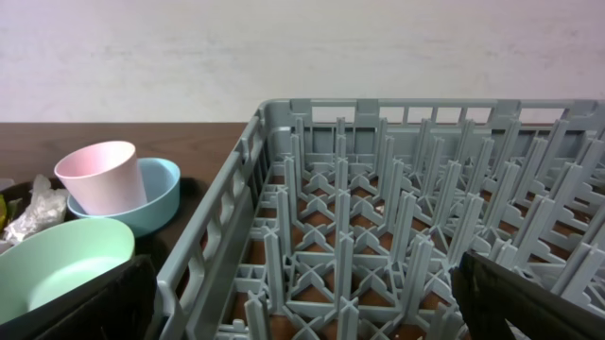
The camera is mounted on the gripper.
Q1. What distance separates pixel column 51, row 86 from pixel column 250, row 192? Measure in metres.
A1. about 0.570 metres

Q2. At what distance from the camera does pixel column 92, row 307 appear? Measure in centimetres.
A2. about 6.8 centimetres

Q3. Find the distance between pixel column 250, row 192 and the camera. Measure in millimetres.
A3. about 352 millimetres

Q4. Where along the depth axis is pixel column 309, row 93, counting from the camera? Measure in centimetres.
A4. about 58.8 centimetres

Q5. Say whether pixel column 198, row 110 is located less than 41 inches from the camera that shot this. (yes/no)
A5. yes

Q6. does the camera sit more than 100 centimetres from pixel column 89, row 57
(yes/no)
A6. no

